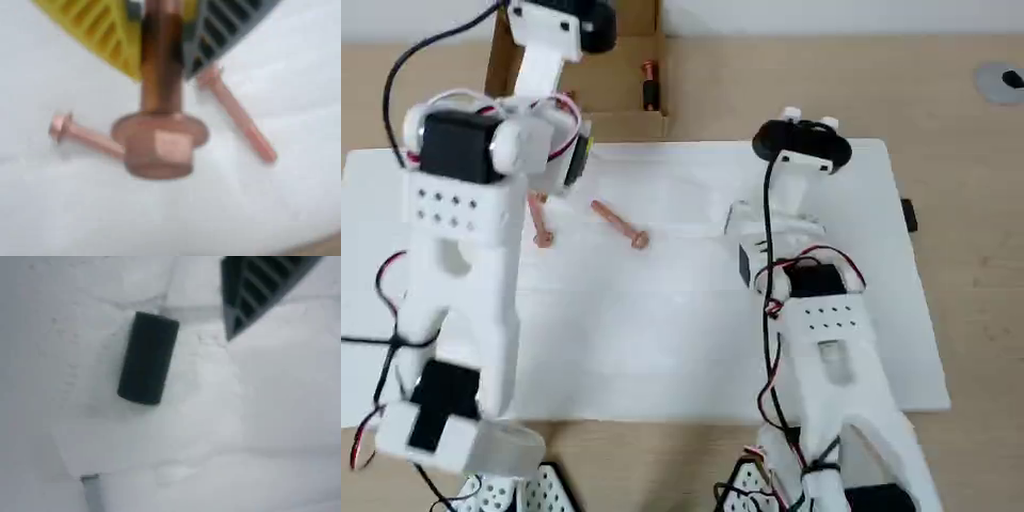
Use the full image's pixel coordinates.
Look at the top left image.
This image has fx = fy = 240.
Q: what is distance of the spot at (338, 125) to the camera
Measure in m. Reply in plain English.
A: The spot at (338, 125) lies at roughly 0.283 m from the camera.
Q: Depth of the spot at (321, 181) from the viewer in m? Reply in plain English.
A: The depth of the spot at (321, 181) is 0.281 m.
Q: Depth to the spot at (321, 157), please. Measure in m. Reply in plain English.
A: The z-distance from the camera to the spot at (321, 157) is 0.283 m.
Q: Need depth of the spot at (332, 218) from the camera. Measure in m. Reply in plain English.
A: The distance from the camera to the spot at (332, 218) is 0.276 m.
